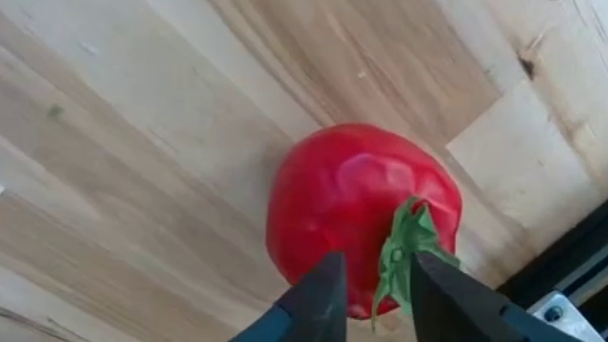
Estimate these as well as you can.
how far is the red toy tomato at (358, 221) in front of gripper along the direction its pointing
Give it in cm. 2.0 centimeters
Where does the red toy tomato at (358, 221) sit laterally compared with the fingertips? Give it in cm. Left: 0.7 centimeters
